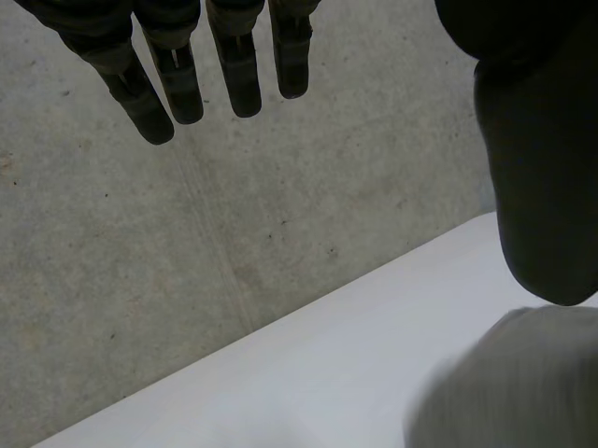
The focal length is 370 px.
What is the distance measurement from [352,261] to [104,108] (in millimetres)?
532

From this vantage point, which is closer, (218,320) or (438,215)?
(218,320)

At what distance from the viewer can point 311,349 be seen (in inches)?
20.49

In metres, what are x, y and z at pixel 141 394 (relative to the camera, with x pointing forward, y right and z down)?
(0.570, -0.248, 0.262)

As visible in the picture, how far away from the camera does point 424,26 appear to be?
871 mm

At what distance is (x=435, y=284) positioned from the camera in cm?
59.7

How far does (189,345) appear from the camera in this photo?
627mm

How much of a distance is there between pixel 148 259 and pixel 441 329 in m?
0.460

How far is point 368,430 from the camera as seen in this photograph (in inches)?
12.70

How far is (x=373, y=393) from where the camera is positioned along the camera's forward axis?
0.374m

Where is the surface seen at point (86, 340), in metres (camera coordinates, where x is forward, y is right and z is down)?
(0.566, -0.332, 0.176)

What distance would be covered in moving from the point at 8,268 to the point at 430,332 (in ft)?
1.955

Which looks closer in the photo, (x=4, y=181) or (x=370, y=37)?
(x=4, y=181)

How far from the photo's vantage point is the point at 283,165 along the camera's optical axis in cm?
71.2

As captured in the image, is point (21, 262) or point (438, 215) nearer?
point (21, 262)

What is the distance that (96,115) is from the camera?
23.02 inches

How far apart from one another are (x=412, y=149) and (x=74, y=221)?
69.2 cm
